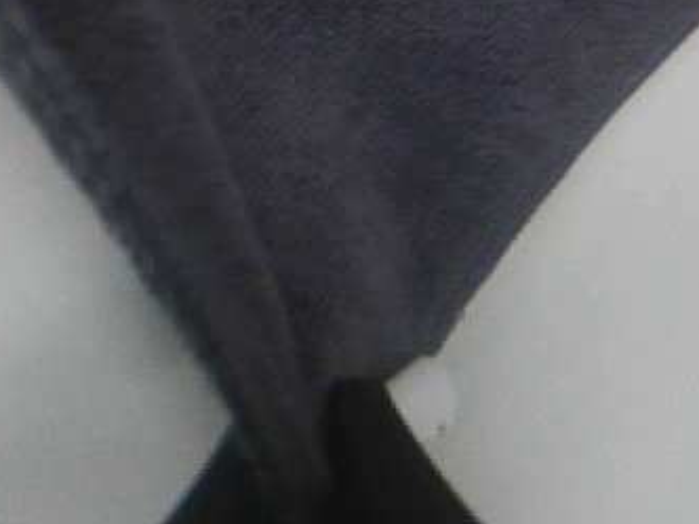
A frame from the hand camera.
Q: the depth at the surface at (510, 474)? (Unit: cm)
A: 14.9
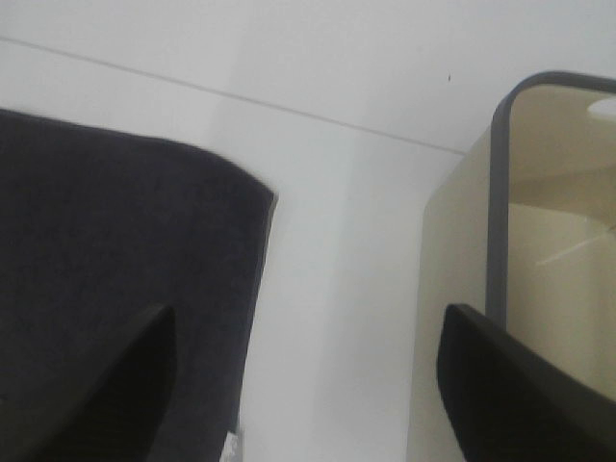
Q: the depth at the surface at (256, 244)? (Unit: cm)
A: 47.9
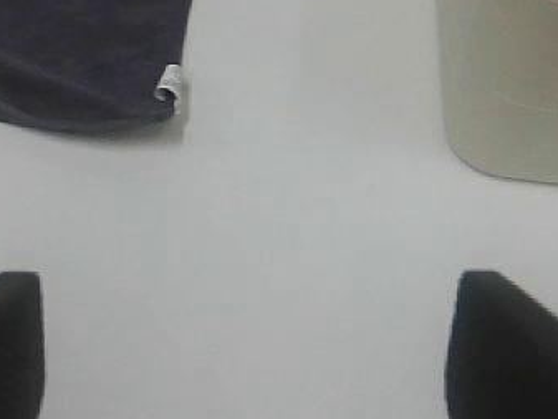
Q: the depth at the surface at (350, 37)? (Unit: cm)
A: 49.8
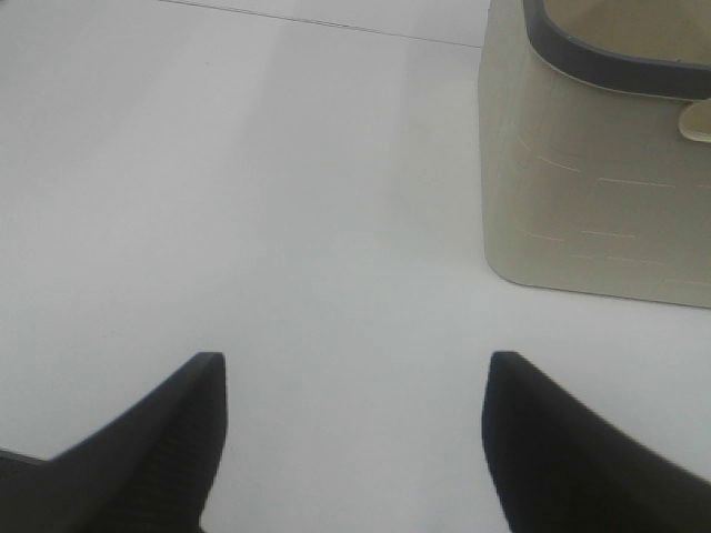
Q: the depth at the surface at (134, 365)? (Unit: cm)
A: 37.7
